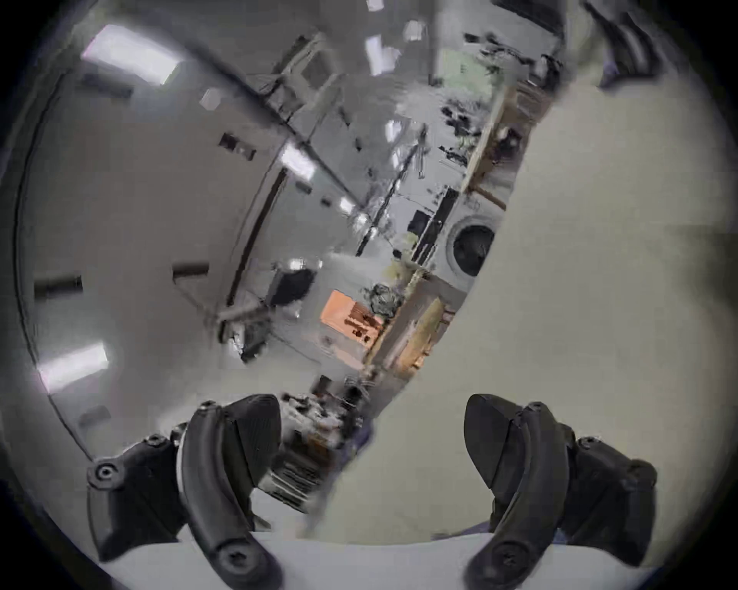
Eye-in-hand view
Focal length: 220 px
how far behind pixel (221,396), depth-wise, is pixel (290,356)?
A: 2.49 metres
B: 0.28 metres
C: 0.58 metres
D: 1.21 metres
Answer: A
Would pixel (249,349) be more than 2 metres from the camera in this shot?
A: Yes
B: No
Answer: A
How far away from the viewer does pixel (198,189) sit?
A: 7.11 metres
B: 3.32 metres
Answer: B
In terms of depth, which comes first from the camera: pixel (391,337) or pixel (458,465)?
A: pixel (391,337)
B: pixel (458,465)
Answer: B
dist pixel (248,136) to pixel (290,356)?
A: 12.11 metres
B: 6.12 metres
Answer: B
